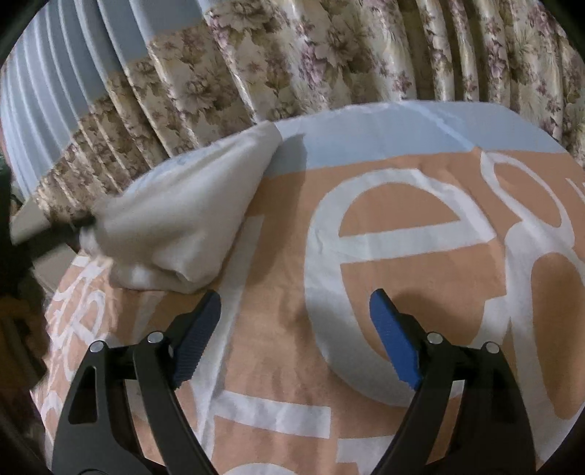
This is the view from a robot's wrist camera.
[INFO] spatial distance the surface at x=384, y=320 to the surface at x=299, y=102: 718mm
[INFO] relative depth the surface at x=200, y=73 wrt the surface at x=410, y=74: 133mm
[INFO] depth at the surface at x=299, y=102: 640mm
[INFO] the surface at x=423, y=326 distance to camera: 107mm
